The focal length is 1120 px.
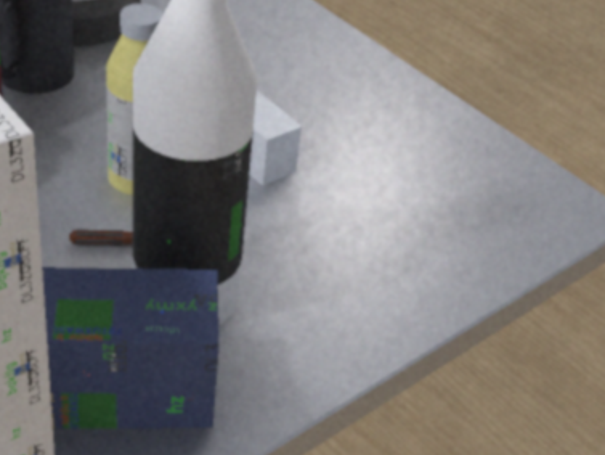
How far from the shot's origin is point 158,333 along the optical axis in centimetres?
66.9

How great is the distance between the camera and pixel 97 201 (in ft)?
2.877

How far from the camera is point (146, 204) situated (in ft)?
2.362

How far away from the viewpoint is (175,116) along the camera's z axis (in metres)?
0.664

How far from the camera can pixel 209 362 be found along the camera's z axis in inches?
26.73

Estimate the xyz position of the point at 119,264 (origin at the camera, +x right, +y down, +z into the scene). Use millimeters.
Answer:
(-134, 27, 826)

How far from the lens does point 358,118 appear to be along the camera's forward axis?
3.278 feet

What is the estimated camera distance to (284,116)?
909 mm

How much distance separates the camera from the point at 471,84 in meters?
2.488

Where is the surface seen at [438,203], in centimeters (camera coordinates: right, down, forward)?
(11.2, -2.0, 91.8)

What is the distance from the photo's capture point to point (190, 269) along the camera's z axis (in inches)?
29.22
